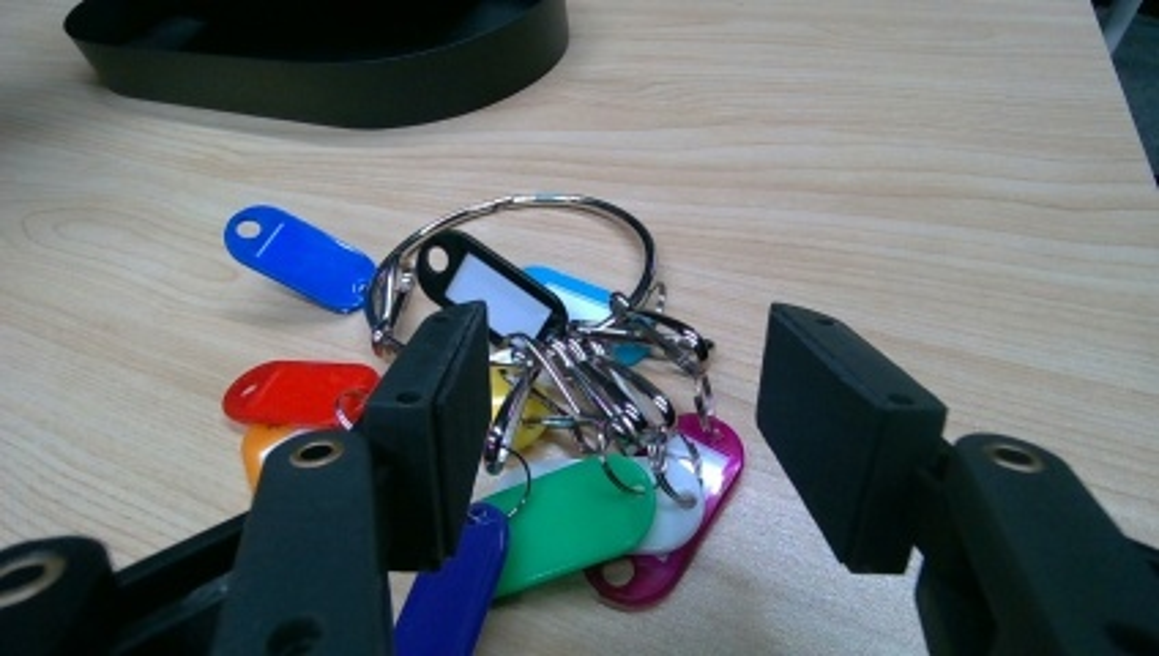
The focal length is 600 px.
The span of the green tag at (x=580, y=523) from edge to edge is 2.0 cm.
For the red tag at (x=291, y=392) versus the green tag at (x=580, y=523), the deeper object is the red tag.
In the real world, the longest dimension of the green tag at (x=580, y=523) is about 3.0 cm.
